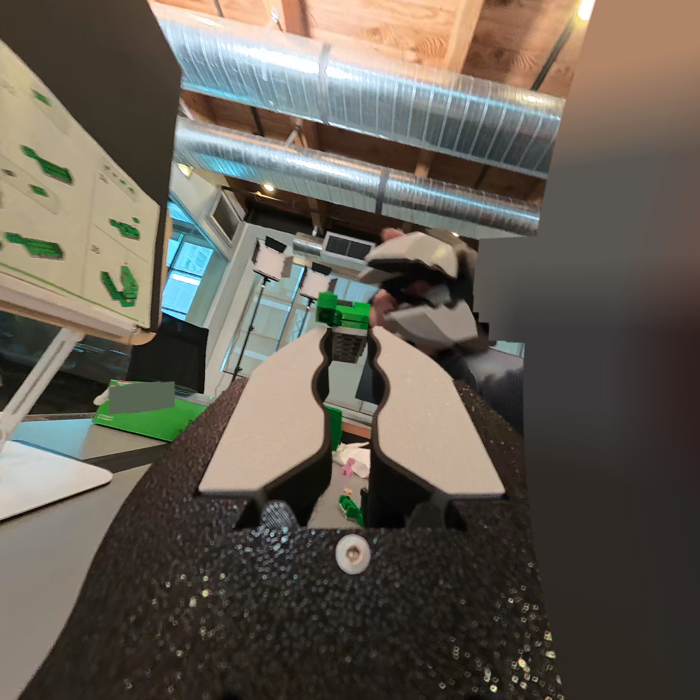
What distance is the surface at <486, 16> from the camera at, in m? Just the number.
1.919
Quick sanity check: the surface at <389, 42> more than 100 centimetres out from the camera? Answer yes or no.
yes
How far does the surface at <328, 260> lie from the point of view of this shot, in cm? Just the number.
416.9
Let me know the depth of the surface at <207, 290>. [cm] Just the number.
445.2
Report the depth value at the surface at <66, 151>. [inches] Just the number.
10.8
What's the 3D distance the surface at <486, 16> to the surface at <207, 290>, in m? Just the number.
4.163
